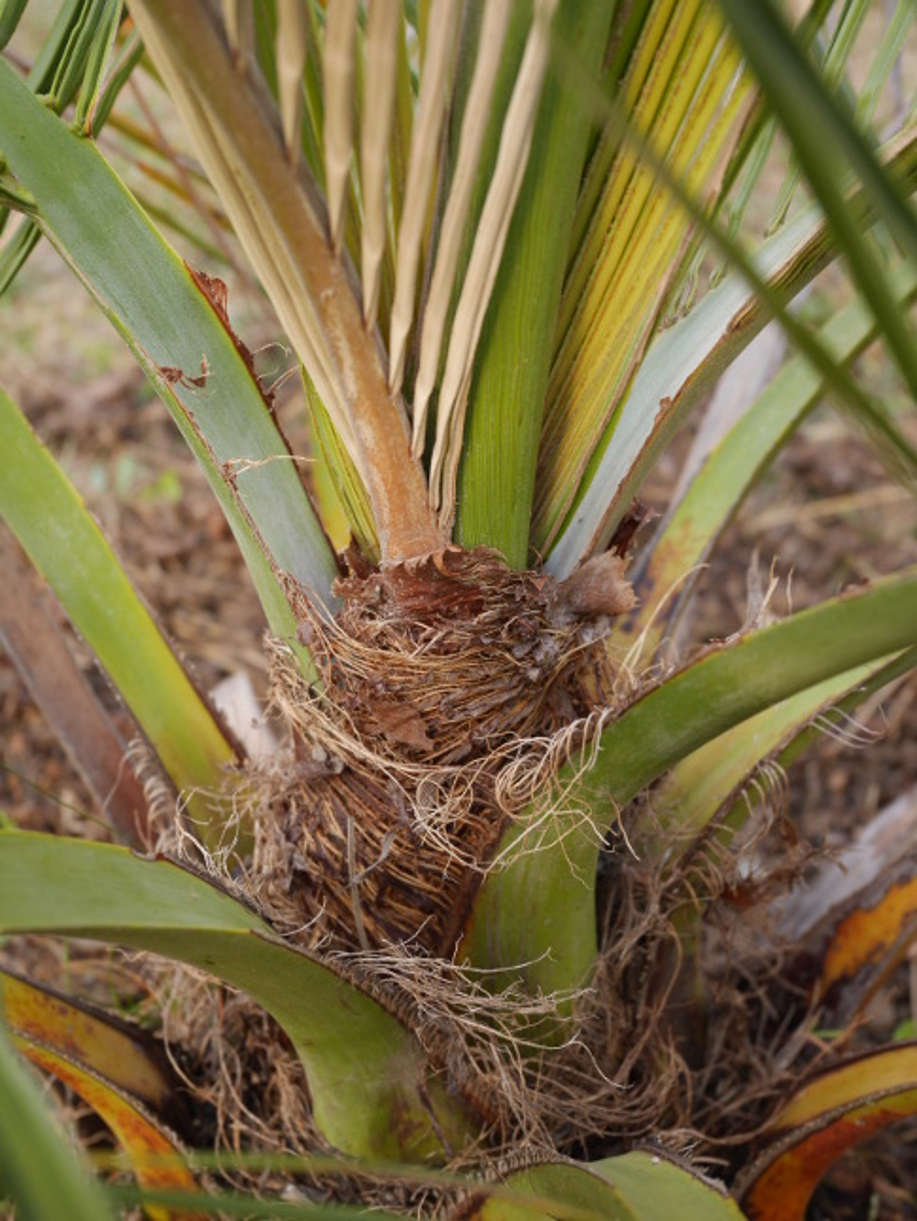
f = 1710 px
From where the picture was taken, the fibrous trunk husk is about 70.2 centimetres away.
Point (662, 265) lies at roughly 66.8 centimetres from the camera.
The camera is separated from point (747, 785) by 78.2 centimetres.
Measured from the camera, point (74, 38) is 70.0 centimetres away.
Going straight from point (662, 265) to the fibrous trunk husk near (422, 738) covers 21.3 centimetres.
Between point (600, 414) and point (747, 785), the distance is 19.9 centimetres.
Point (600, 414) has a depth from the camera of 69.0 centimetres.
